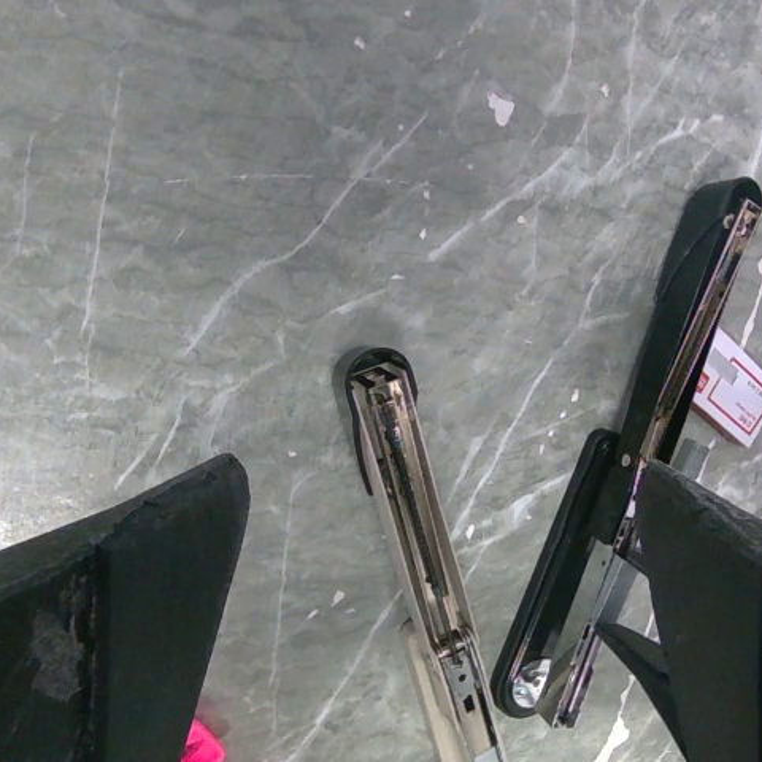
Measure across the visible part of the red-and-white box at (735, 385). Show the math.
Actual span ≈ 4.2 cm
Edges: (705, 418), (756, 363)
Span in the image = √((756 - 705)² + (418 - 363)²) = 75 px
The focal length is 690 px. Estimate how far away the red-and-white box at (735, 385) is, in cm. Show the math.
Distance from the camera = focal length · actual span / span in the image = 690 · 4.2 / 75 = 38.6 cm
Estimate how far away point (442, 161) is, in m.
0.28
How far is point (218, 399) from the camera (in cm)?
26.3
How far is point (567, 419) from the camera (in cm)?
33.7
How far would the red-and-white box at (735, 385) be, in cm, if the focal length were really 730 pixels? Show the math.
Distance from the camera = focal length · actual span / span in the image = 730 · 4.2 / 75 = 40.9 cm
